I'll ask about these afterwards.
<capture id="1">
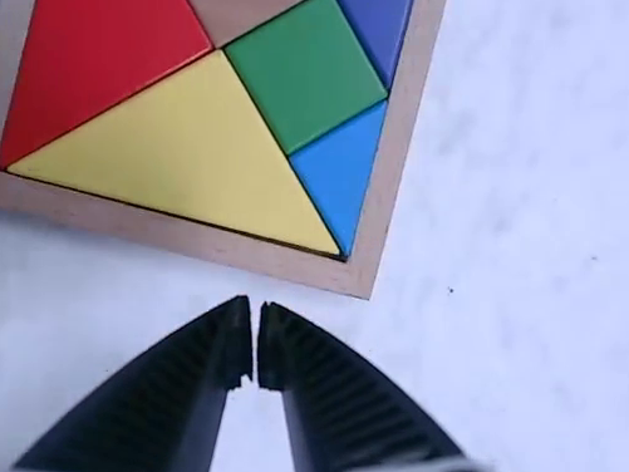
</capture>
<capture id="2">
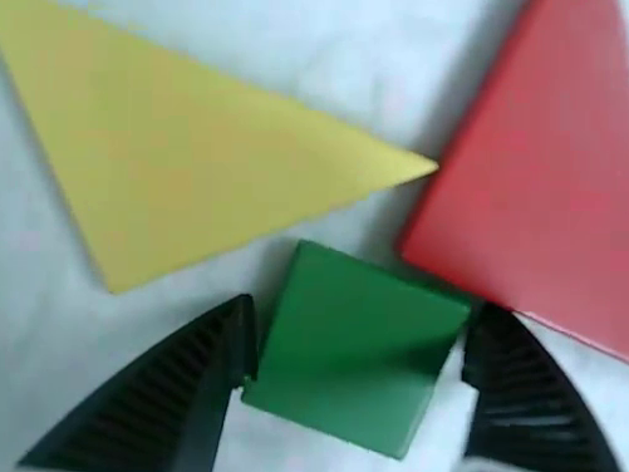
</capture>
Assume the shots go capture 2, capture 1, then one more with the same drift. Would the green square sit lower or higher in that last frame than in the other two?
Higher

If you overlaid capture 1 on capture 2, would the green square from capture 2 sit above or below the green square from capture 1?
Below

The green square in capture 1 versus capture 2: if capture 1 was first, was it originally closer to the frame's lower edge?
No

